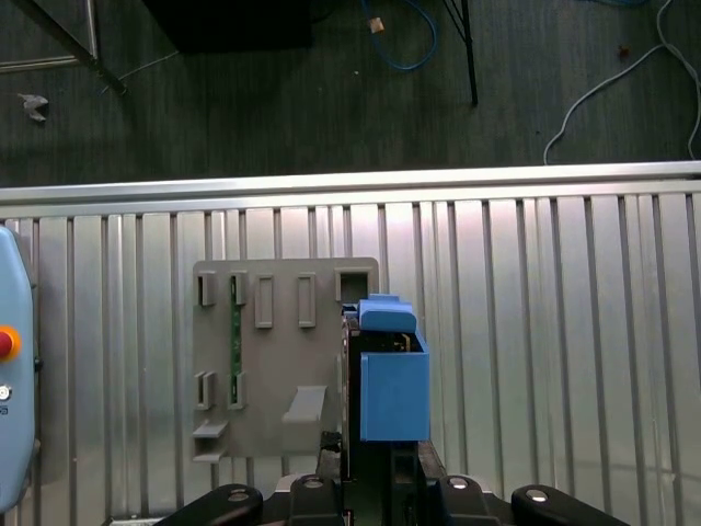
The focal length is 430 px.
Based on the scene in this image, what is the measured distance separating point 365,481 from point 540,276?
1.405ft

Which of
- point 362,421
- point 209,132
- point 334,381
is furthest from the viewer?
point 209,132

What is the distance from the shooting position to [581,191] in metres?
0.496

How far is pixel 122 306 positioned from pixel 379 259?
296mm

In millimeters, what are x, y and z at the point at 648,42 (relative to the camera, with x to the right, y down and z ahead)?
(953, -723, 1370)

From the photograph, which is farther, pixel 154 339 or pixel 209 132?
pixel 209 132

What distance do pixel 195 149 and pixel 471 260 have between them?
109.8 centimetres

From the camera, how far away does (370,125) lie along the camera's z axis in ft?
4.382

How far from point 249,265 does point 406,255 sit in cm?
17.7

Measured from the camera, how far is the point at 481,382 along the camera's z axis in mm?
486

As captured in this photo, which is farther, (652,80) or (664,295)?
(652,80)

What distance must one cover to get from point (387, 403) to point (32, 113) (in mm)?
1644

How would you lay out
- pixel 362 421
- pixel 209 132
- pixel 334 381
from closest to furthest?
1. pixel 362 421
2. pixel 334 381
3. pixel 209 132

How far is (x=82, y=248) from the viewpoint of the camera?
489 millimetres

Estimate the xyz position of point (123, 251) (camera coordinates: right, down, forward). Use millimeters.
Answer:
(-259, -19, 490)

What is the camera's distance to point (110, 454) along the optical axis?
0.482m

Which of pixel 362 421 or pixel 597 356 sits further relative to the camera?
pixel 597 356

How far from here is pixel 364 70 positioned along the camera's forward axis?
1347mm

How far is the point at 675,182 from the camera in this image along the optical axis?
0.497m

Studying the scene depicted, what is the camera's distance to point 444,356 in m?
0.487

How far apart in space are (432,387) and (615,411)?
21.0cm

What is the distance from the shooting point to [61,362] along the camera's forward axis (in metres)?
0.485

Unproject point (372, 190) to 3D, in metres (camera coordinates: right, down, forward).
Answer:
(0.025, -0.090, 0.498)
